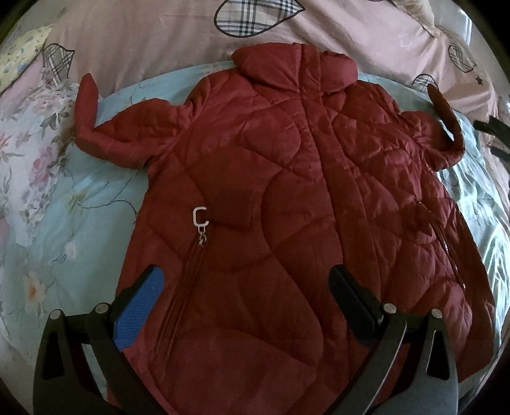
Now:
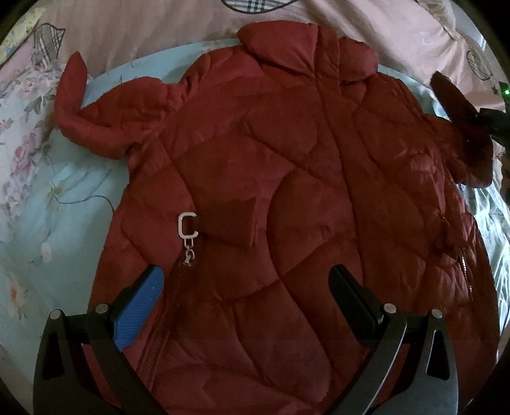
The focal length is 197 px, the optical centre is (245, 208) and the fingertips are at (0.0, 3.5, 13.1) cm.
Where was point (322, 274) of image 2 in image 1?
[306, 247]
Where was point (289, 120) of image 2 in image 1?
[277, 131]
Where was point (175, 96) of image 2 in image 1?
[183, 116]
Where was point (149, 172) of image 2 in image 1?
[165, 178]
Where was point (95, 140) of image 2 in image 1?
[116, 154]
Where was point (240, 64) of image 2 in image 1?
[236, 86]
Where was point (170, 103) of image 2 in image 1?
[180, 122]
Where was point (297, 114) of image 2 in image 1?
[284, 124]
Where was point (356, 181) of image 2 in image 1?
[334, 176]
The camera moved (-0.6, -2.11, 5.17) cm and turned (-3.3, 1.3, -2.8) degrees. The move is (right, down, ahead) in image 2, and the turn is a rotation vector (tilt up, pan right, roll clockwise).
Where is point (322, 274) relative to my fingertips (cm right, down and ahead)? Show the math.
Same point in image 1: (306, 247)
Lens distortion: too large to triangulate
Estimated depth ≈ 14.2 cm
Right of the camera ≈ 6.1 cm
Down from the camera ≈ 5.2 cm
Offset = (right, down, depth) - fingertips = (6.1, 5.2, 14.2) - (0.0, 3.5, 13.1) = (6.1, 1.7, 1.1) cm
If I closed now, would that point be between the fingertips? no
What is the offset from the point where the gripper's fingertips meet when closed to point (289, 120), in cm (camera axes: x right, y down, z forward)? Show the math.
Same point in image 1: (277, 131)
Lens distortion: too large to triangulate
Estimated depth ≈ 20.8 cm
Right of the camera ≈ 5.1 cm
Down from the camera ≈ -10.3 cm
Offset = (right, down, depth) - fingertips = (5.1, -10.3, 20.8) - (0.0, 3.5, 13.1) = (5.1, -13.8, 7.7) cm
If I closed now, would that point be between the fingertips? no
